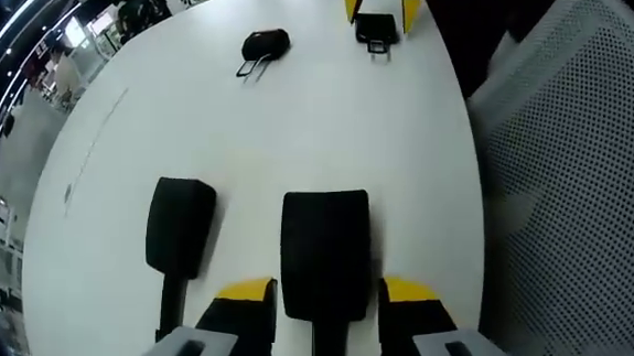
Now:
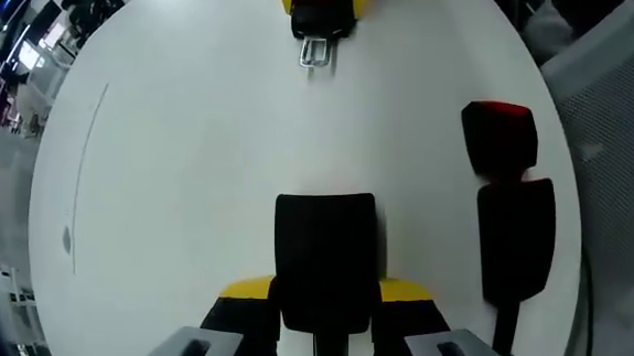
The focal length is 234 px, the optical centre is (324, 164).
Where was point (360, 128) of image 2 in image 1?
[246, 137]
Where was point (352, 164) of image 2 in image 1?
[230, 161]
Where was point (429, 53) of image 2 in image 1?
[332, 83]
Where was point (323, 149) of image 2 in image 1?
[218, 149]
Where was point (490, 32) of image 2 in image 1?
[418, 63]
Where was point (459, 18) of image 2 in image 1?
[387, 52]
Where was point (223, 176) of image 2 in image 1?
[162, 158]
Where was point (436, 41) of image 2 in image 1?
[346, 73]
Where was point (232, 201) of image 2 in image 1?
[160, 174]
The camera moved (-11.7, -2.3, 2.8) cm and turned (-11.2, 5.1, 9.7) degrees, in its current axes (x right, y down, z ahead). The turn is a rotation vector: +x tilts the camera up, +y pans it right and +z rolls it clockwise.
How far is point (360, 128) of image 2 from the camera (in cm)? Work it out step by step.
Match in image 1: (246, 137)
Lens distortion: small
With the camera's turn undone = (246, 137) rotated by (11.2, -5.1, -9.7) degrees = (211, 104)
Shift in x = 211 - 360 = -149 px
Pixels from centre = 211 - 324 = -113 px
Depth = (focal length * move right - pixels from centre * move ahead) / shift = (234 * (-11.7) - (-113) * 2.8) / (-149) = (-2737.8 - (-316.4)) / (-149) = -2421.4 / (-149) = 16.3 cm
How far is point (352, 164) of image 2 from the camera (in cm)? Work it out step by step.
Match in image 1: (230, 161)
Lens distortion: small
With the camera's turn undone = (230, 161) rotated by (11.2, -5.1, -9.7) degrees = (200, 132)
Shift in x = 200 - 352 = -152 px
Pixels from centre = 200 - 324 = -124 px
Depth = (focal length * move right - pixels from centre * move ahead) / shift = (234 * (-11.7) - (-124) * 2.8) / (-152) = (-2737.8 - (-347.2)) / (-152) = -2390.6 / (-152) = 15.7 cm
